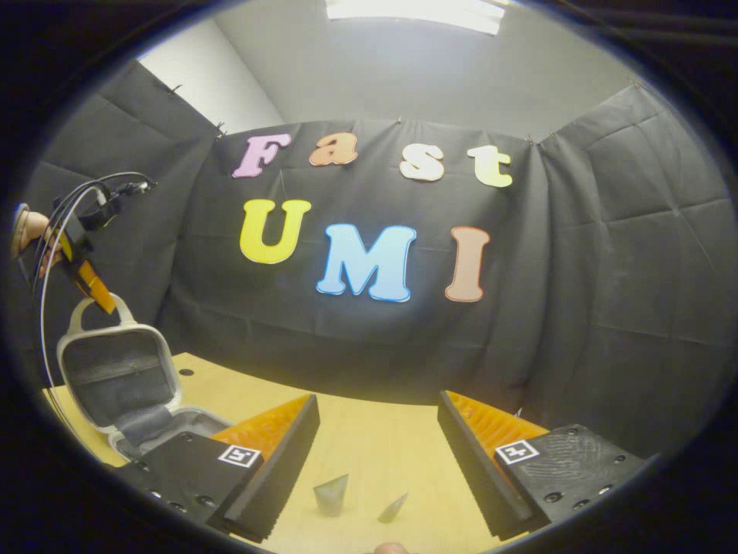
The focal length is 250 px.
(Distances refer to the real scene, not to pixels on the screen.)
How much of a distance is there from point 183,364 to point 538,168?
1742mm

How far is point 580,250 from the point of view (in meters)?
0.625

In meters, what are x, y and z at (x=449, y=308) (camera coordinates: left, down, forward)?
(-0.277, 0.121, 0.808)

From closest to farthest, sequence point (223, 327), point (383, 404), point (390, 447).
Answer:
point (390, 447) → point (383, 404) → point (223, 327)

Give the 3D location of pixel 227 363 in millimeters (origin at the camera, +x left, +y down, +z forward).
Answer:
(605, 409, 857)

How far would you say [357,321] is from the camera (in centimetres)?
83.5

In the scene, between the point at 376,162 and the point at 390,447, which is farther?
the point at 376,162

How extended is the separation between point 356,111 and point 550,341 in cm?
263.1

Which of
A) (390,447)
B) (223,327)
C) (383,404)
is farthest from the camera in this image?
(223,327)

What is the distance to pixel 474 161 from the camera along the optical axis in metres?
0.891

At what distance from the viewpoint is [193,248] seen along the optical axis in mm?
931

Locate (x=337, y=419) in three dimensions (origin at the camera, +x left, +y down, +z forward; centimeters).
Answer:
(8.9, 43.6, 55.6)

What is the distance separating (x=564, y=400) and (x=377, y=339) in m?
0.716

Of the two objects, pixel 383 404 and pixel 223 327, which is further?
pixel 223 327

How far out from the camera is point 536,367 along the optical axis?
2.268 feet

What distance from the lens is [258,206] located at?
949 mm

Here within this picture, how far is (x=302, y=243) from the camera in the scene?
2.957 feet

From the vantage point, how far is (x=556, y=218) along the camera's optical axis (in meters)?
0.760

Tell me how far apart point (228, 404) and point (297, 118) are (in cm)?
296.4

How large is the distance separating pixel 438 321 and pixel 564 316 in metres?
0.470

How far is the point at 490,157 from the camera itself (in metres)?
0.889

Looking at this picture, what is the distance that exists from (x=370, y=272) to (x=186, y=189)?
1.085 m
